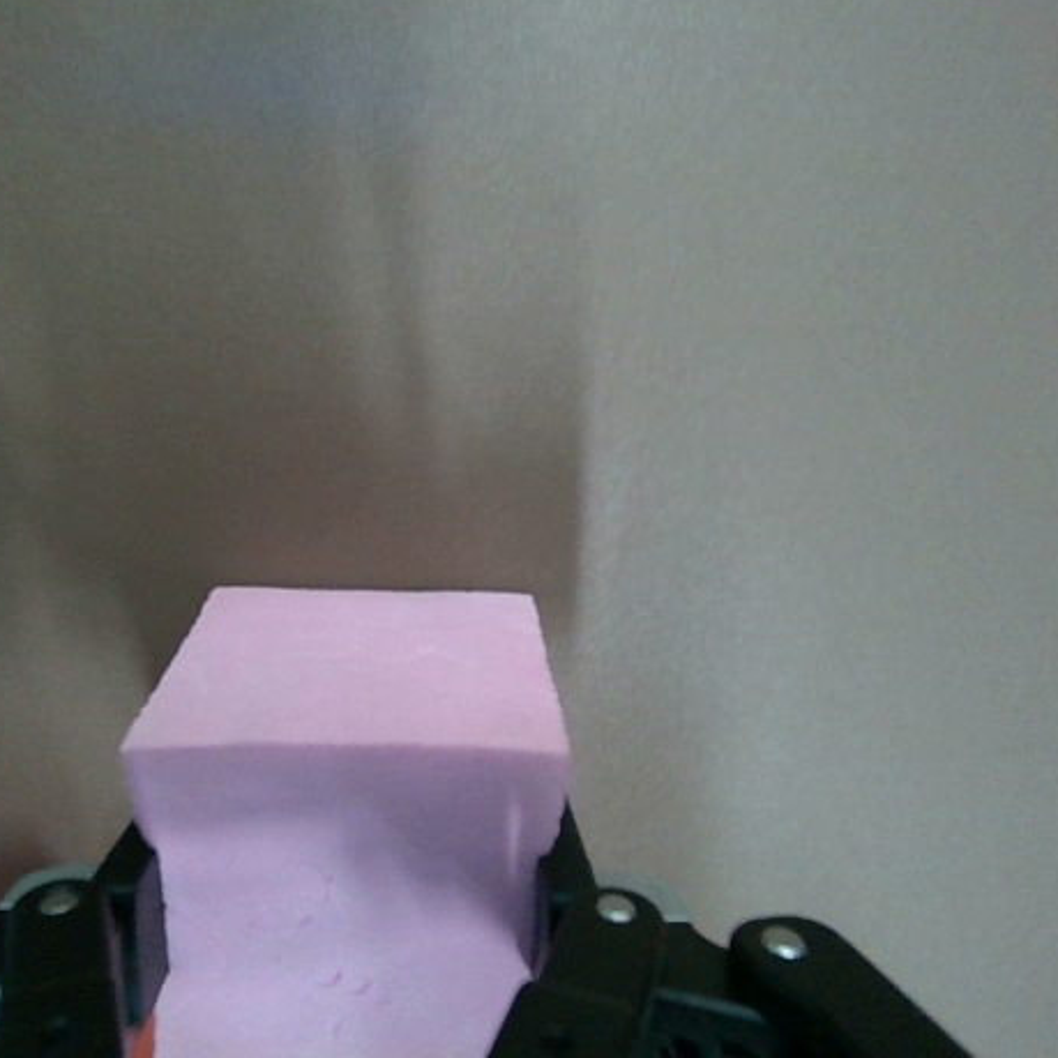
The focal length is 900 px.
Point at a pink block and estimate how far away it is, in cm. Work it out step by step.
Pixel: (346, 759)
Edge pixels: (141, 822), (556, 822)
Apparent span = 556 − 141 = 415 px
Physical span ≈ 5.8 cm
Depth = focal length × physical span ÷ apparent span = 900 × 5.8 ÷ 415 = 12.6 cm
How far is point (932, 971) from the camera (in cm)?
19.8
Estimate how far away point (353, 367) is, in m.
0.17
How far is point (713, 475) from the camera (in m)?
0.17
